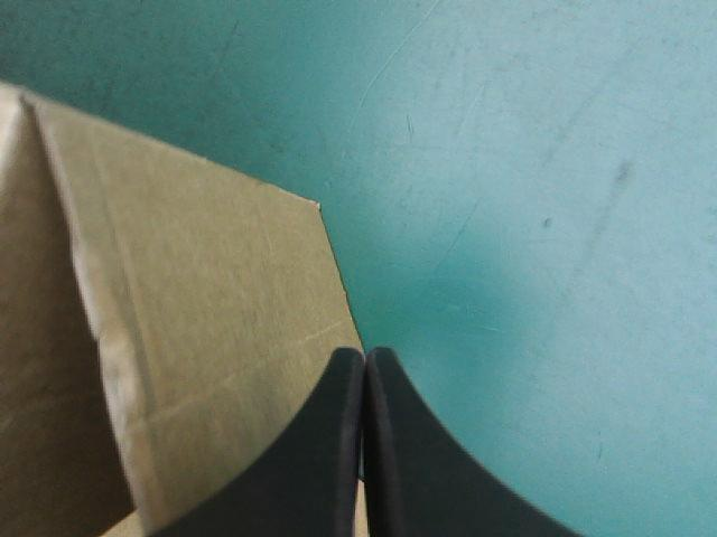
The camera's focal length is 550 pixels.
Input: Need depth of the teal-green cover at [538, 168] from the camera.
a: 0.248 m b: 0.170 m
Output: a
Input: how far is it the teal-green cover at [538, 168] to pixel [478, 239]
a: 0.013 m b: 0.041 m c: 0.008 m d: 0.023 m
Output: b
Input: the camera and pixel [411, 195] less than 0.4 m apart?
a: Yes b: No
Output: a
